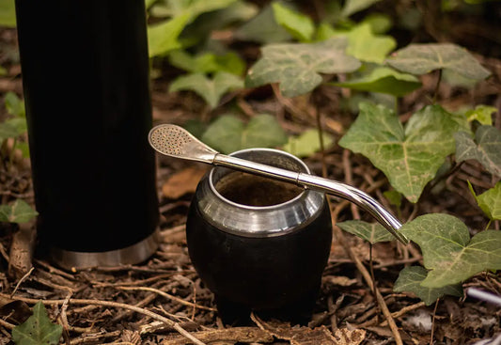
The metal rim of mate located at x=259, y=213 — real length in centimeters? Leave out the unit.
7.0
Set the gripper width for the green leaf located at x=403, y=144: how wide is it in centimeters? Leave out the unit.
6.8
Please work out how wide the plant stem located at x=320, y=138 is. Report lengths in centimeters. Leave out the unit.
0.3
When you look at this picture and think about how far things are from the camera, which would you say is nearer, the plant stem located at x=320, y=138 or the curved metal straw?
curved metal straw
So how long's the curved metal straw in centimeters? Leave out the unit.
15.3
